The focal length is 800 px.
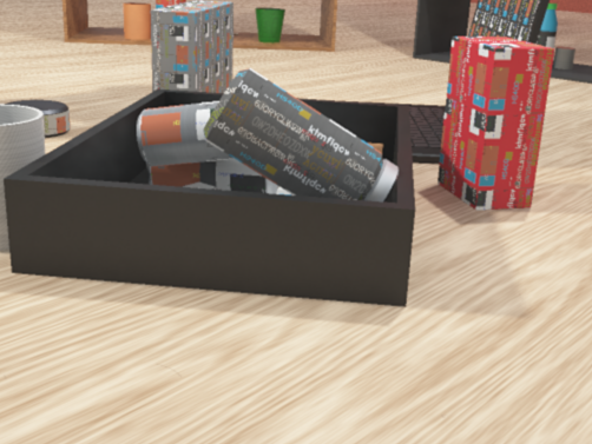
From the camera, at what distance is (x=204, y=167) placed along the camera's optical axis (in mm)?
767

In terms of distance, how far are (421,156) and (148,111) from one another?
1.234 ft

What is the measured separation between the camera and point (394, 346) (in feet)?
1.72

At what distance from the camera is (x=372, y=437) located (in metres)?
0.43

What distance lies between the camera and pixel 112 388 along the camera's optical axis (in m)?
0.46

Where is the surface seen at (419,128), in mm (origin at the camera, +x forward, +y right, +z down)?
(1112, 171, -129)

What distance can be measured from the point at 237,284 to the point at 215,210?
0.194ft

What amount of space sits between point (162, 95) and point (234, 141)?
351 millimetres

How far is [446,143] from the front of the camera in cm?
86.9

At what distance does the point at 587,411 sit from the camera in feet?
1.50

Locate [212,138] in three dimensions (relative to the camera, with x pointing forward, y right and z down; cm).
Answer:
(62.6, -6.5, -6.5)

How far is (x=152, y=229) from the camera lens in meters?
0.59

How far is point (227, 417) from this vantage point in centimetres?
43.8

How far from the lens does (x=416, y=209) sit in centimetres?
80.7

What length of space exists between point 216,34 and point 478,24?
397 millimetres

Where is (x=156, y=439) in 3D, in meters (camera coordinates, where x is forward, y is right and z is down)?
(0.416, -0.073, 0.114)
